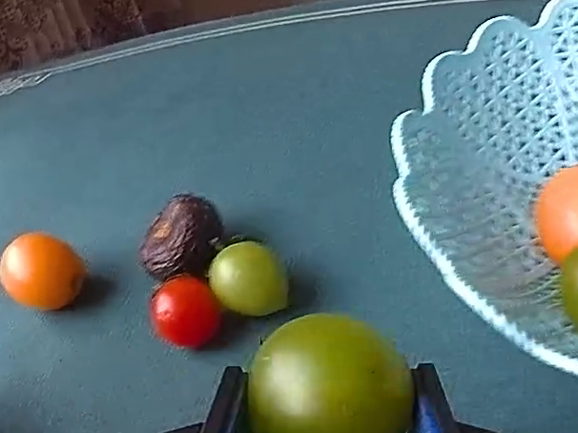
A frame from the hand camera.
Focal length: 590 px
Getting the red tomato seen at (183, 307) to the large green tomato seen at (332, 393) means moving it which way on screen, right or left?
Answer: right
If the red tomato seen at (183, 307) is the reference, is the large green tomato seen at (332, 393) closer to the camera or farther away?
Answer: closer
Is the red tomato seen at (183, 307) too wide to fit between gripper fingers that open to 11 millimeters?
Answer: Yes
